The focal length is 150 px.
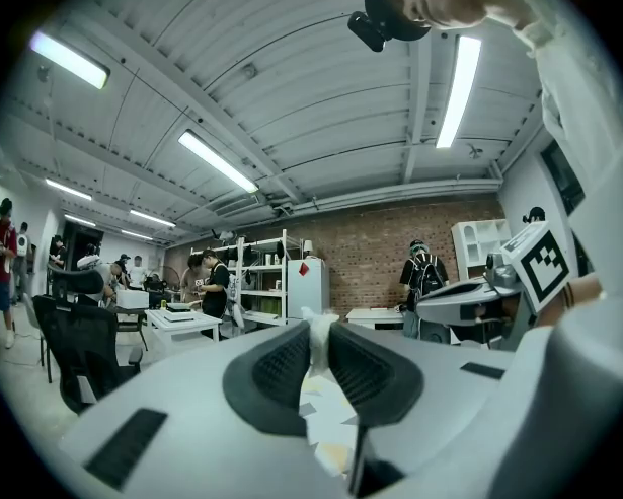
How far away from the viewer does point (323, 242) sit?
278.3 cm

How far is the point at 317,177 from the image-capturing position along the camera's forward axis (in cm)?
246.1

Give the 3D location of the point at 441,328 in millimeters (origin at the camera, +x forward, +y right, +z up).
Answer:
(1034, 1158, -714)

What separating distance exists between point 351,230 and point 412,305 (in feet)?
5.303

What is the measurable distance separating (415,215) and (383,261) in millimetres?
973

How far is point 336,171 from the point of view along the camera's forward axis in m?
2.293

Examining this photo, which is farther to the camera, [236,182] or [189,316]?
[236,182]

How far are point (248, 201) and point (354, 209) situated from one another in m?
1.959

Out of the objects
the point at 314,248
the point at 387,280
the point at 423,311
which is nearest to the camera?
the point at 423,311

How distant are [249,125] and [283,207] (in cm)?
150.5

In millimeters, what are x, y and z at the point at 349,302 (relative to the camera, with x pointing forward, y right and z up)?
(2414, 633, -884)

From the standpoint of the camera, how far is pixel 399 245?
2.272 m

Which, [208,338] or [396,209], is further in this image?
[396,209]

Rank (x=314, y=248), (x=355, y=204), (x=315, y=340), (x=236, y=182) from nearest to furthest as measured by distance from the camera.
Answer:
1. (x=315, y=340)
2. (x=236, y=182)
3. (x=355, y=204)
4. (x=314, y=248)

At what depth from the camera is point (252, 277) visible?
3139 millimetres

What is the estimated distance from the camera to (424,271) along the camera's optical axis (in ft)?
4.052

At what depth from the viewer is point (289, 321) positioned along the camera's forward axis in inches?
82.11

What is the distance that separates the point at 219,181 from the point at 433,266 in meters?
3.345

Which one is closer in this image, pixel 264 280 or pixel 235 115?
pixel 235 115

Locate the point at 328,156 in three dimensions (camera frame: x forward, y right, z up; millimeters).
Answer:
(1968, 240, 1322)

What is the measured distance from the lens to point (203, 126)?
130.4cm

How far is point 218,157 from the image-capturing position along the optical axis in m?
1.421

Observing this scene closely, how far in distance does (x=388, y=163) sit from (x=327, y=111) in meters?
1.262
